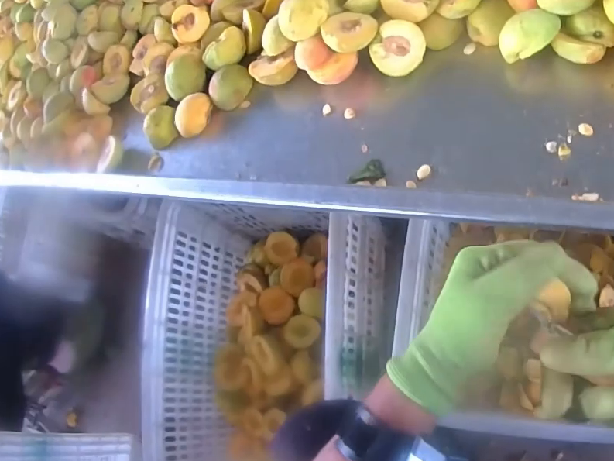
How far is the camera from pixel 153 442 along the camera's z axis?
68.4 cm

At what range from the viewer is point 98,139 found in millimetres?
690

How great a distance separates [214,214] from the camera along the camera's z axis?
0.85m

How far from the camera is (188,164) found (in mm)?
601

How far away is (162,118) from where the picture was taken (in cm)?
62.2

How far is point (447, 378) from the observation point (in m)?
0.28

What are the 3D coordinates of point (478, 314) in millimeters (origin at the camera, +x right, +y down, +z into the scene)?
(99, 50, 263)

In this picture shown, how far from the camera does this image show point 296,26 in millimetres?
482

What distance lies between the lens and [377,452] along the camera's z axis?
0.28 metres

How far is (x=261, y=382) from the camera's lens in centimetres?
77.8

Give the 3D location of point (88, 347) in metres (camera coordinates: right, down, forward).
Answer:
(-0.590, 0.281, 1.112)

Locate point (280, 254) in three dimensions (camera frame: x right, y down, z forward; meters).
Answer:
(-0.050, 0.044, 0.884)
